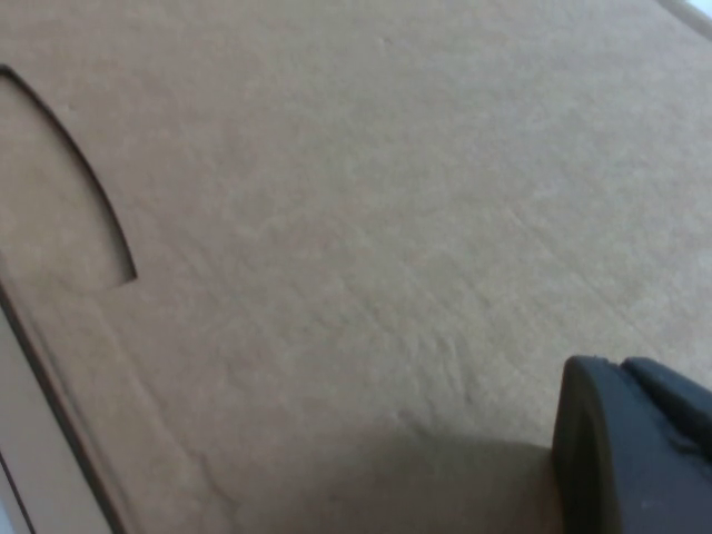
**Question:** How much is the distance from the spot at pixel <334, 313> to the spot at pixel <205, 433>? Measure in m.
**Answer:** Approx. 0.035 m.

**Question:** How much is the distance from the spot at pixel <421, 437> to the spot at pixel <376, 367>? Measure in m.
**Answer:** Approx. 0.016 m.

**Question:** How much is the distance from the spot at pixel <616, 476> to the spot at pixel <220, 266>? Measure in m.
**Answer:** Approx. 0.083 m.

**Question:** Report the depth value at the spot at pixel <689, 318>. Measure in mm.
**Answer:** Approx. 151 mm.

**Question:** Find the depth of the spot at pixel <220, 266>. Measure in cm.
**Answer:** Approx. 13.5 cm.

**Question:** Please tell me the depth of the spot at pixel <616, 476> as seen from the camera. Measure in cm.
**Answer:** Approx. 8.2 cm.

